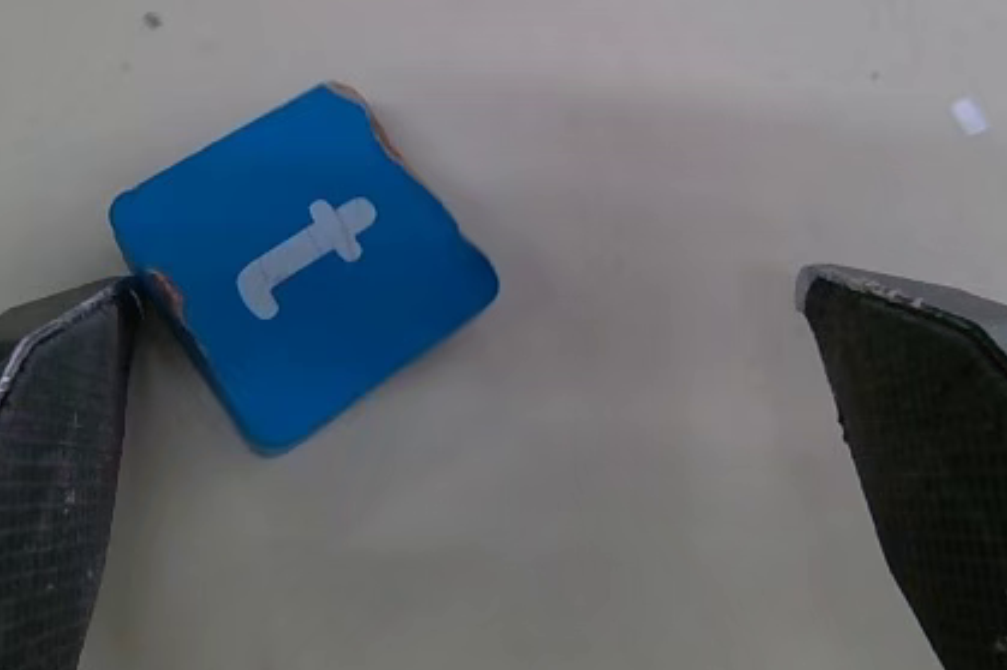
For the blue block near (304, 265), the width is 31 mm.
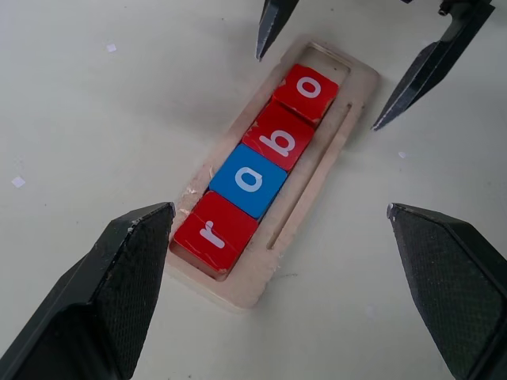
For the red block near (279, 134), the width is 31 mm.
